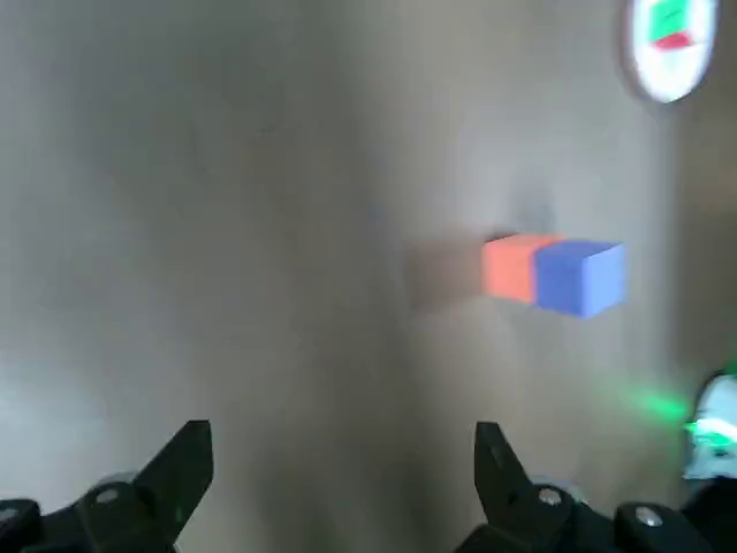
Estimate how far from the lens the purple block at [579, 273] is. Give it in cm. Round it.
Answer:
41
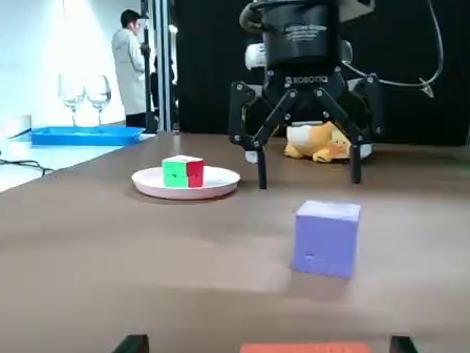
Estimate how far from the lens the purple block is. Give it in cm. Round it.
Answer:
39
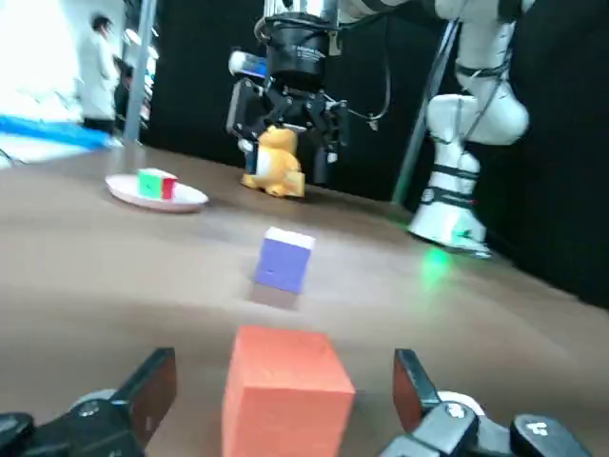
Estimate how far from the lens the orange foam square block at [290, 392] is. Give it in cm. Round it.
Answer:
19
